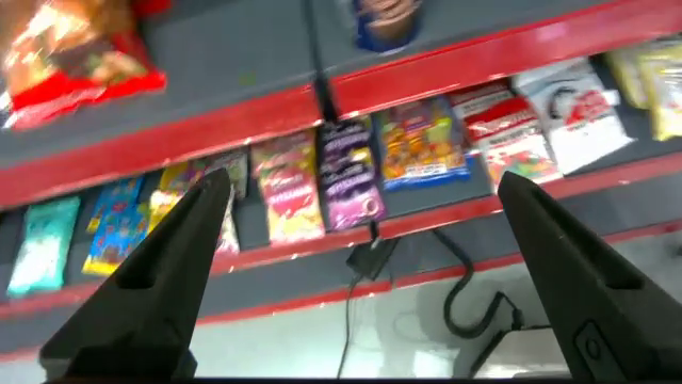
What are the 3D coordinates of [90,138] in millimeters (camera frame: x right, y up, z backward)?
(-248, 63, -341)

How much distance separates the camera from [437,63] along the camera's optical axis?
297mm

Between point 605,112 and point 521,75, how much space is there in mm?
161

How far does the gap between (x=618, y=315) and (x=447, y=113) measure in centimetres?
66.5

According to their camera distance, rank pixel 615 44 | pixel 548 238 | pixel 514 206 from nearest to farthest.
pixel 548 238 < pixel 514 206 < pixel 615 44

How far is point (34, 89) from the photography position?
34.5 cm

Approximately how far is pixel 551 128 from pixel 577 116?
4.7 centimetres

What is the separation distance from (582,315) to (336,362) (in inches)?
41.62

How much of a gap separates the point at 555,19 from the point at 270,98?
9.74 inches

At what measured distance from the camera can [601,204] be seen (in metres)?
0.966

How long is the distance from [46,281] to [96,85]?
626 mm

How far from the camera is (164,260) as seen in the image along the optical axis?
3.40 inches

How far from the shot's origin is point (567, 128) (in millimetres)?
628

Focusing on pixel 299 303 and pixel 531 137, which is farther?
pixel 299 303

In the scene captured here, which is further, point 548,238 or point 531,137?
point 531,137

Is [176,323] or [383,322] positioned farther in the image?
[383,322]

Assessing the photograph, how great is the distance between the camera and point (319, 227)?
0.684 meters

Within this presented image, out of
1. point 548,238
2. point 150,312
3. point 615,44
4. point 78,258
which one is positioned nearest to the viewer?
point 150,312

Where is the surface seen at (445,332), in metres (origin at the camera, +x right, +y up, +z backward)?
(0.301, -0.374, -0.998)

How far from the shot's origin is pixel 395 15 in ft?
0.860

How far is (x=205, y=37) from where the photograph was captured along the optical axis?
0.365 metres

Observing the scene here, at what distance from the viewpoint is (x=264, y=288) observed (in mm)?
1054

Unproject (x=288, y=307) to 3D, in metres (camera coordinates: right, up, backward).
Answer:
(-0.156, -0.317, -1.038)
